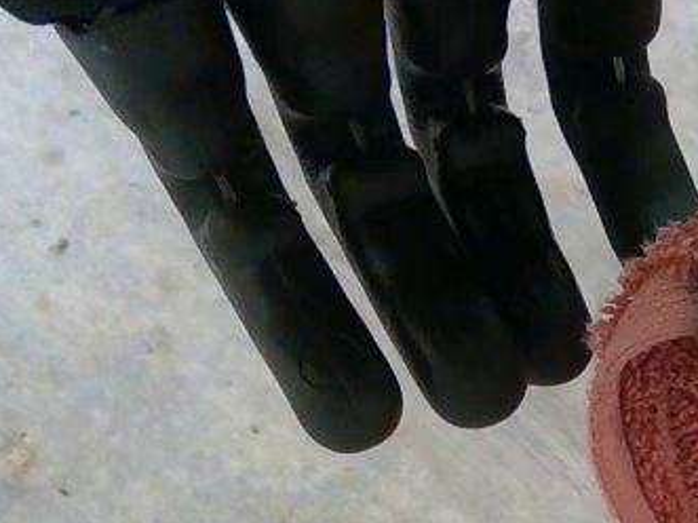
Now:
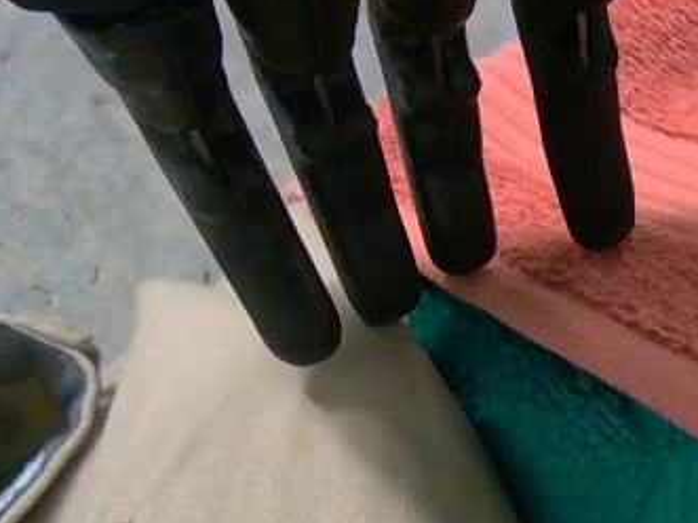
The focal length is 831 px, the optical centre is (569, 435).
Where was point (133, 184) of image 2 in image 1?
out of view
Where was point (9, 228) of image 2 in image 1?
out of view
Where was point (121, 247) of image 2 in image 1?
out of view
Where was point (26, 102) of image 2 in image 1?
out of view
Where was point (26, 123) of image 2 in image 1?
out of view
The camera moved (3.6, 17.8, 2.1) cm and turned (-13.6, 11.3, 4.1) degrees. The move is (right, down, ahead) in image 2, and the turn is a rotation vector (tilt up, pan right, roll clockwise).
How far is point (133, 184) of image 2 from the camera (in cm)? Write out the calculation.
Same point in image 1: out of view, so can't triangulate
Depth by eye: about 52.9 cm
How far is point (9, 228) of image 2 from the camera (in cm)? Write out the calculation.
Same point in image 1: out of view, so can't triangulate
Depth by eye: about 50.1 cm
